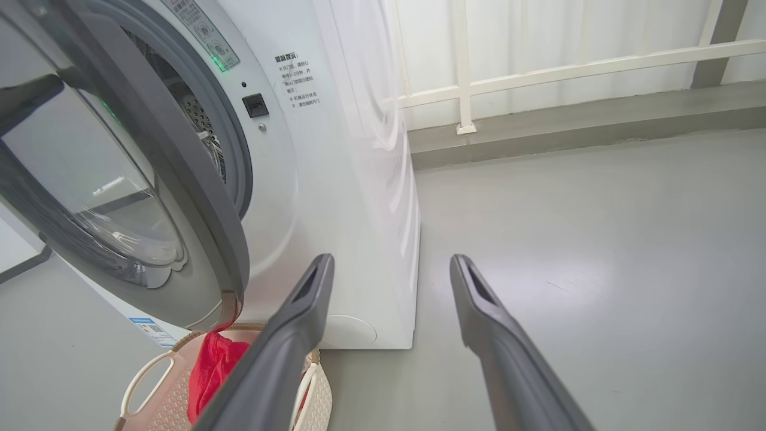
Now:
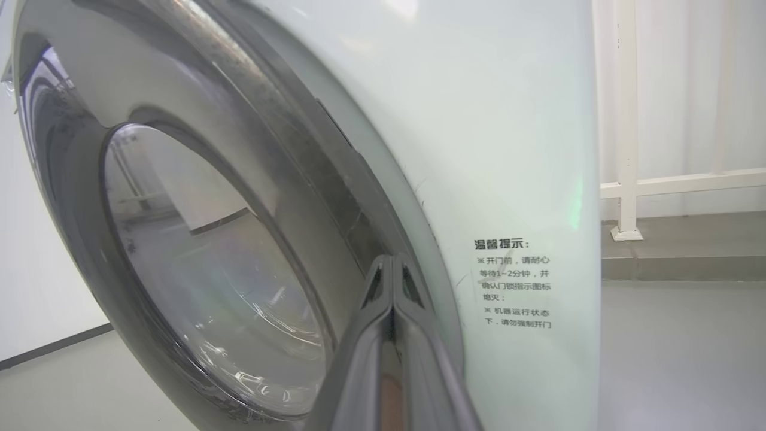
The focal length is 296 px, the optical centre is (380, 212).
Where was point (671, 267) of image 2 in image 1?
[492, 148]
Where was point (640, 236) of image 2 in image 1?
[475, 129]
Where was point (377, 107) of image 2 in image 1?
out of view
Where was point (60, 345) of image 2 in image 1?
out of view
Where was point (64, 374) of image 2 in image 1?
out of view
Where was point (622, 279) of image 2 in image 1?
[461, 162]
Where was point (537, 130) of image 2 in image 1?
out of view
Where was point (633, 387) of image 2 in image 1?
[458, 222]
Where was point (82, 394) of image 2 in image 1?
out of view
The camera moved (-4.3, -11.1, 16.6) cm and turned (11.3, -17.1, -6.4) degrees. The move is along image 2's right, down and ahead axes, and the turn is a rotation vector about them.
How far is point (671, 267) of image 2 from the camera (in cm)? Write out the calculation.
In image 1: (492, 148)
Lens distortion: too large to triangulate
Depth ≈ 70.8 cm
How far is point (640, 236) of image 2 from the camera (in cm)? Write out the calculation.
In image 1: (475, 129)
Lens distortion: too large to triangulate
Depth ≈ 78.6 cm
